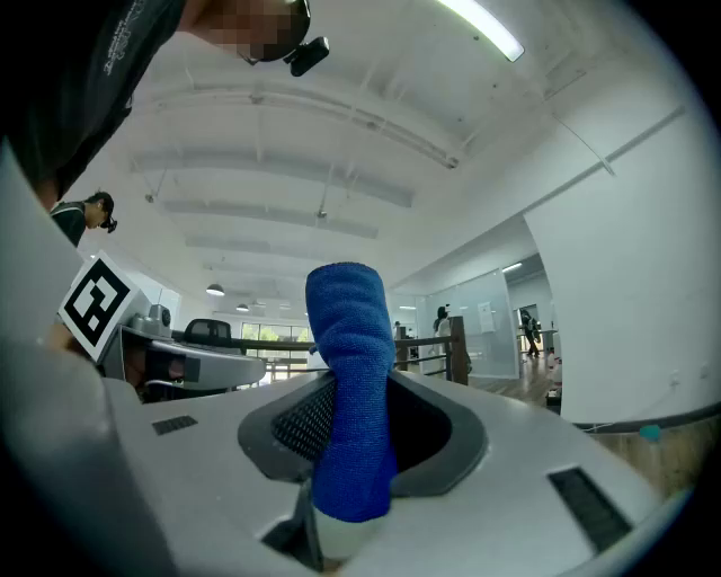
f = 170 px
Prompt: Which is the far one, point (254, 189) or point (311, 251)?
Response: point (311, 251)

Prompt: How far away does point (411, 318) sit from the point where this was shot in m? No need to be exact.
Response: 4.9 meters

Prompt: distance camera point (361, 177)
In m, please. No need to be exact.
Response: 2.6 meters

